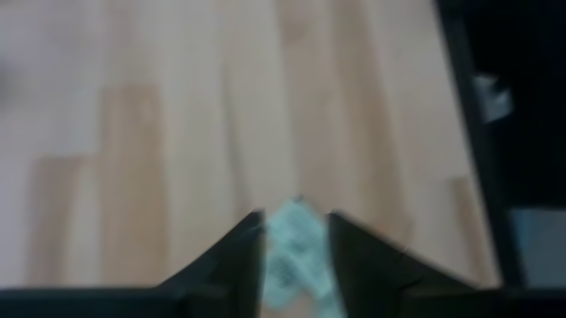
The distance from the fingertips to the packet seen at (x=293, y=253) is 0.10 m.
